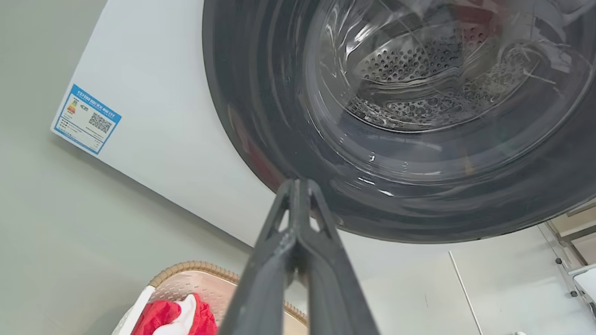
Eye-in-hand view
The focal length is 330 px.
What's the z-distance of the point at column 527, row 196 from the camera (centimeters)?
43.0 cm
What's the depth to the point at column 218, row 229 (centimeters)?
64.3 cm
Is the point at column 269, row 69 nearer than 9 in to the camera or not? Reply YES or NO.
NO
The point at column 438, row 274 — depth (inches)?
53.9 in
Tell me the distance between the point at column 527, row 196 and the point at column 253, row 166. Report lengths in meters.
0.364 m
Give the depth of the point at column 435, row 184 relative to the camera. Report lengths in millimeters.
464 mm
